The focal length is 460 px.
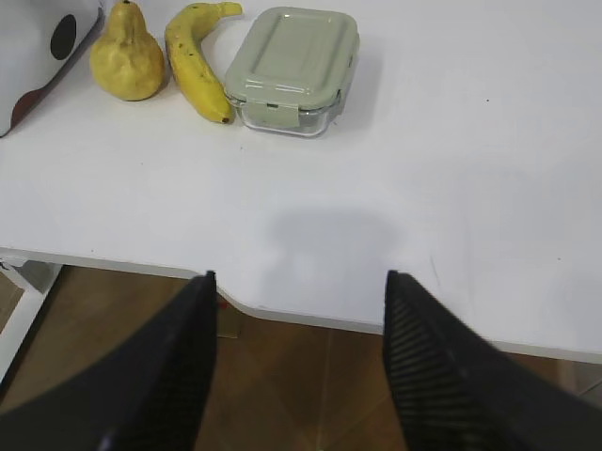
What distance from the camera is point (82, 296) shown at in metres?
1.31

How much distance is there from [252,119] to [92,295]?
1.10 meters

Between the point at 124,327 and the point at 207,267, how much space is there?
3.350 ft

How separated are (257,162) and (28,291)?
1.16 meters

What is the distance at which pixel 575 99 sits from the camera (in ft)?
1.52

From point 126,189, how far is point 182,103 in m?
0.12

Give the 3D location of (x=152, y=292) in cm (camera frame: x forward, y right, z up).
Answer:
(131.8, -42.7, -24.0)

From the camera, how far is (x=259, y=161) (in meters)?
0.42

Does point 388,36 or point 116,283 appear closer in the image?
point 388,36

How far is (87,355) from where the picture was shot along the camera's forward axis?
1208 millimetres

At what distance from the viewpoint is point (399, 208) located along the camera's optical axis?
0.39 metres

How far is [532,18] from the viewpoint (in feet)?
1.79

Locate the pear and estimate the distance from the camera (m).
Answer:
[127,56], 0.433 m

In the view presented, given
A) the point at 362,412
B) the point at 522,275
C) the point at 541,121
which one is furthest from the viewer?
the point at 362,412

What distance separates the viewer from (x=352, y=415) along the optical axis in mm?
1131

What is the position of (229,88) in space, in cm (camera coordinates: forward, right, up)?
(39.7, -6.4, 10.3)

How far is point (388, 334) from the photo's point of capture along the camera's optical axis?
0.11 meters

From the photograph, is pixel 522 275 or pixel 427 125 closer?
pixel 522 275
